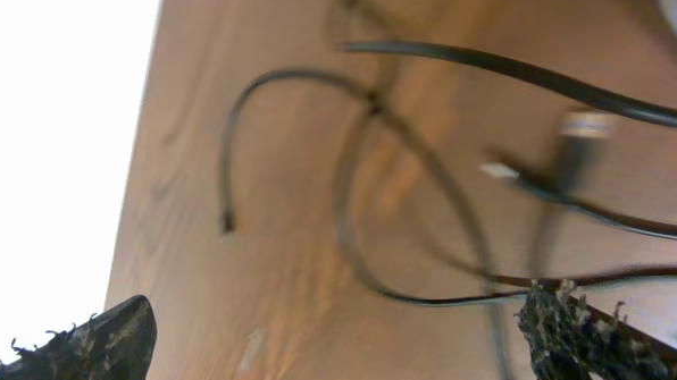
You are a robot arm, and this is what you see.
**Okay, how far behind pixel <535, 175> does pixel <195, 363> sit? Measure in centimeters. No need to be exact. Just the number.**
28

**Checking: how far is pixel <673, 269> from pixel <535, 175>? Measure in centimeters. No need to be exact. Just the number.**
7

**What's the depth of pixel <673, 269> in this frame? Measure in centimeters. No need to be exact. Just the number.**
18

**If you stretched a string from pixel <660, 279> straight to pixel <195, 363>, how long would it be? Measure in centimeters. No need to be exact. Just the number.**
50

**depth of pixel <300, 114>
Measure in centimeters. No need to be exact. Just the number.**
30

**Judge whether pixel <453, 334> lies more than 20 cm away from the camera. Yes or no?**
Yes.

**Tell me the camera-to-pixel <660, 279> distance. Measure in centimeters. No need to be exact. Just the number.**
18

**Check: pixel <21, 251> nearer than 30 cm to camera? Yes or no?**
No.

